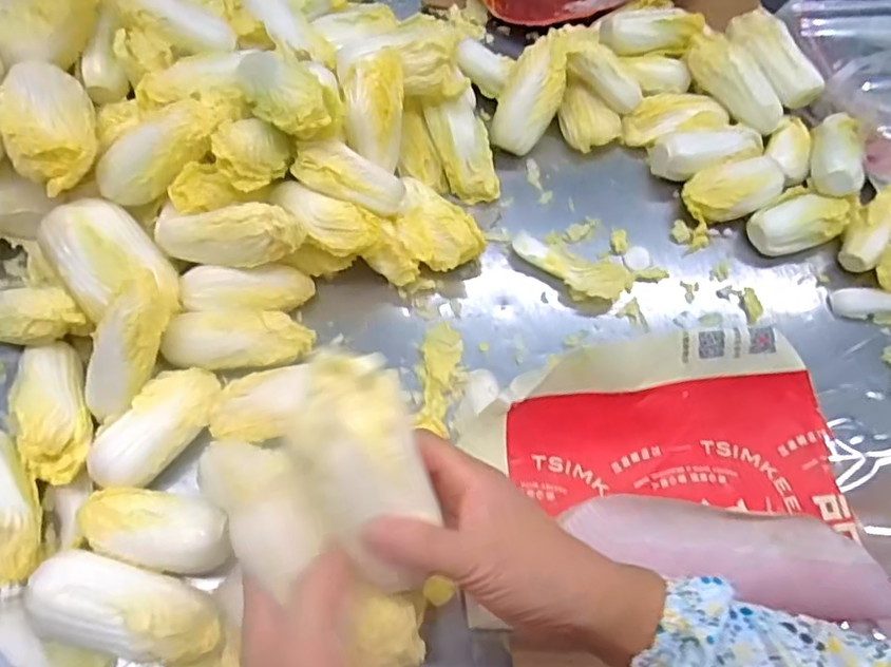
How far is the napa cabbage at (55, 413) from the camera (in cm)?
49.7
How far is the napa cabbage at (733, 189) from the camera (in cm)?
63.7
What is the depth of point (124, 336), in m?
0.463
